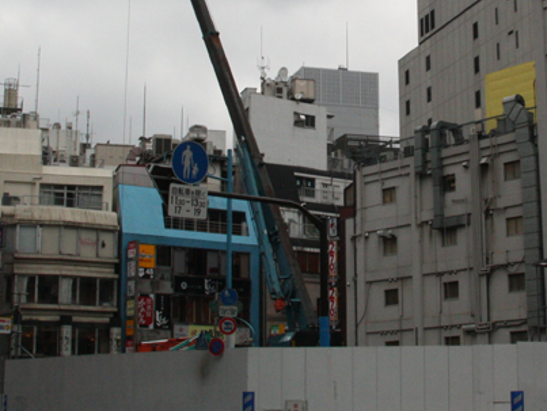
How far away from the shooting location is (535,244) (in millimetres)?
46849

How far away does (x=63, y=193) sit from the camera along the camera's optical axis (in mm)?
69782

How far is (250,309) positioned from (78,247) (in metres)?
12.8

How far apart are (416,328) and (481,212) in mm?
7431

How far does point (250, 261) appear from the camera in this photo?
234 ft

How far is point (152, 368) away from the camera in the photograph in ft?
84.0

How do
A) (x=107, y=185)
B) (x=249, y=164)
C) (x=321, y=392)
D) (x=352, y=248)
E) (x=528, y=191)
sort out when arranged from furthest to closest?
1. (x=107, y=185)
2. (x=352, y=248)
3. (x=528, y=191)
4. (x=249, y=164)
5. (x=321, y=392)

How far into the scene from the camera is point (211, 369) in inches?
937

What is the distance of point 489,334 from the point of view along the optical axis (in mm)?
49037

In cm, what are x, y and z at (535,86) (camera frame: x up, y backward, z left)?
(596, -4983, -1311)

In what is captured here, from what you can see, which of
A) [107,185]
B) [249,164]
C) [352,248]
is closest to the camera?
[249,164]

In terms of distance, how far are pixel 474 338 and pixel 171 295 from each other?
24071 mm

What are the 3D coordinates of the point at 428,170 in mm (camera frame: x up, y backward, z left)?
(1838, -52592, -8084)

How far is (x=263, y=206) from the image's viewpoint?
113ft

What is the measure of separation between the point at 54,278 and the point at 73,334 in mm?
3671

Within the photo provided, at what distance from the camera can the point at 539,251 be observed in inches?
1840

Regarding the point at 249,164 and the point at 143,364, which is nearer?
the point at 143,364

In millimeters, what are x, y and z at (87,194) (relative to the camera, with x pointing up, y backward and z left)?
(773, -69741, 12545)

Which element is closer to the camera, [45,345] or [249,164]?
[249,164]

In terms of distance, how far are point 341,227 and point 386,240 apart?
5608 millimetres

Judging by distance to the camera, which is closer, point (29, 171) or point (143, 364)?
point (143, 364)

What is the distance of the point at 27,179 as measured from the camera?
6982 cm

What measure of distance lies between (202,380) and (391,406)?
4607mm
